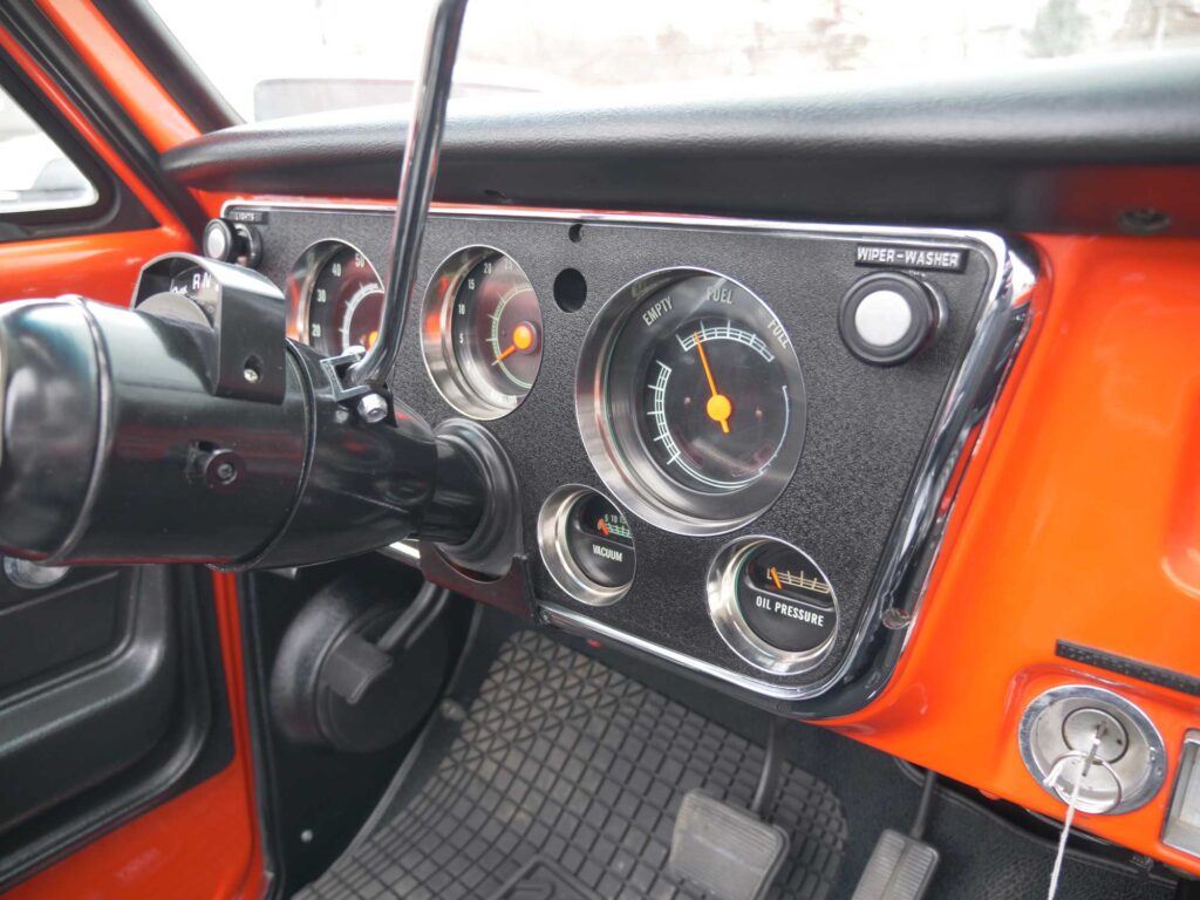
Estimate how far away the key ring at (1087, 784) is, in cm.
34.5
